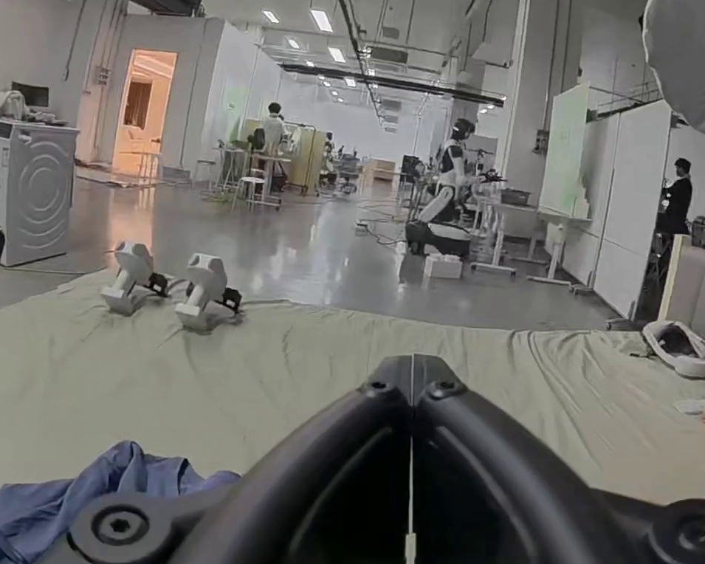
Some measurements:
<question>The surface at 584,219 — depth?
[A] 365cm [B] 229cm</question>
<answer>A</answer>
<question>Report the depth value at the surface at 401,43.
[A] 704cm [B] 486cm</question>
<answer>A</answer>
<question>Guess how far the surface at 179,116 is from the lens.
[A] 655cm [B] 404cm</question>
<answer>A</answer>
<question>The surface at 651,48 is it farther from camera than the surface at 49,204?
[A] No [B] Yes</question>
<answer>A</answer>
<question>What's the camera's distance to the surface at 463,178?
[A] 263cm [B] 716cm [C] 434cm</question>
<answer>C</answer>
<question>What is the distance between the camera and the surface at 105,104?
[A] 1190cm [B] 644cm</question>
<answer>B</answer>
